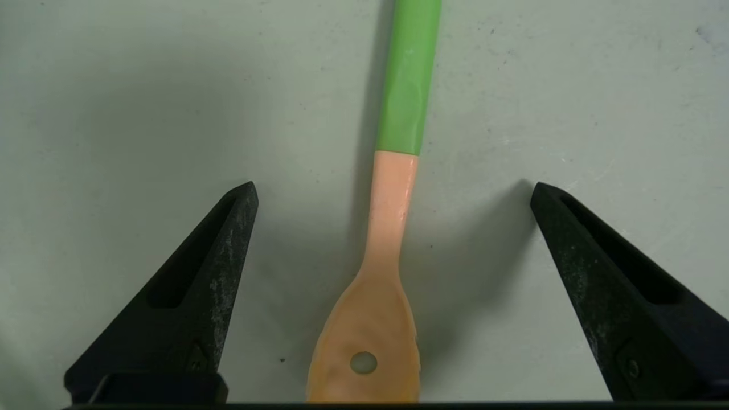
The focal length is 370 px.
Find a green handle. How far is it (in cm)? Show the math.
Position in the image: (411, 20)
Opposite edges: (386, 72), (430, 78)
Span in the image = √((430 - 386)² + (78 - 72)²) = 44 px
Actual span ≈ 1.3 cm
Distance = focal length · actual span / span in the image = 370 · 1.3 / 44 = 10.9 cm
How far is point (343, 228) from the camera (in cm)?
12.8
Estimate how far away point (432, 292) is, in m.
0.130
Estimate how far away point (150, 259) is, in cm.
12.9
